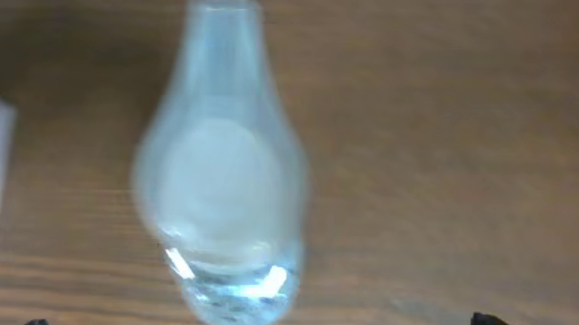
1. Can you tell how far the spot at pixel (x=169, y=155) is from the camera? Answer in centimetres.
10.0
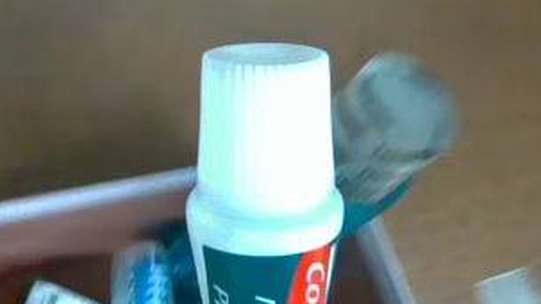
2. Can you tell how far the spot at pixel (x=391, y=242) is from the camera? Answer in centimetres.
35.4
